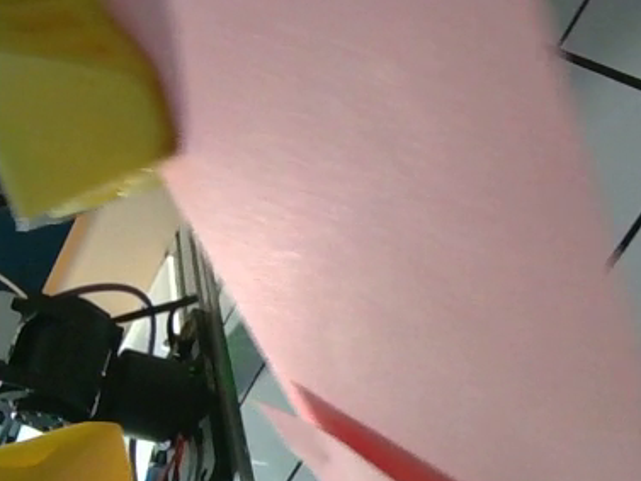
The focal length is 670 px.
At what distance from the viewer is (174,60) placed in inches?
3.83

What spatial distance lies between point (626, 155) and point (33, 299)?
1.328 feet

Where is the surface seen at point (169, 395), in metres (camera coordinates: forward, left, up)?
(0.510, 0.111, -0.114)

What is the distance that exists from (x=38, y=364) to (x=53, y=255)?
1.203ft

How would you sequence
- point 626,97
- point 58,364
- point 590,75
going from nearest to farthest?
point 626,97, point 590,75, point 58,364

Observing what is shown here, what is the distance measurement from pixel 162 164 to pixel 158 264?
74.5cm

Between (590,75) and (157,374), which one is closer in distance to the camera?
(590,75)

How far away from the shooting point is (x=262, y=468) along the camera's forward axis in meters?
0.417

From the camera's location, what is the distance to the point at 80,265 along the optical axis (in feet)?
2.657

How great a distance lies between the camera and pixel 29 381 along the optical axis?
0.452m

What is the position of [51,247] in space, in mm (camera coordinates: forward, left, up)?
(795, 307, -7)

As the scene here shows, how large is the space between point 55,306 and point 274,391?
0.174 meters

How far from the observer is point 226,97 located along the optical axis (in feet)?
0.297

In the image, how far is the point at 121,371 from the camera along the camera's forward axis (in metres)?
0.503

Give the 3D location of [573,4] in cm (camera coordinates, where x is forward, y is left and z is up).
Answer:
(29.9, -11.8, 11.0)

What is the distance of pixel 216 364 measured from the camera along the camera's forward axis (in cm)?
54.2

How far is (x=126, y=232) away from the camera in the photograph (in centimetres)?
80.8

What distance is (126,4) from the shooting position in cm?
10.5

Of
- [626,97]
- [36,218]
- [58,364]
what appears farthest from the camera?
[58,364]

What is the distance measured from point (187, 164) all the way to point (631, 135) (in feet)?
0.641

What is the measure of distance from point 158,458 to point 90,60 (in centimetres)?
47.5
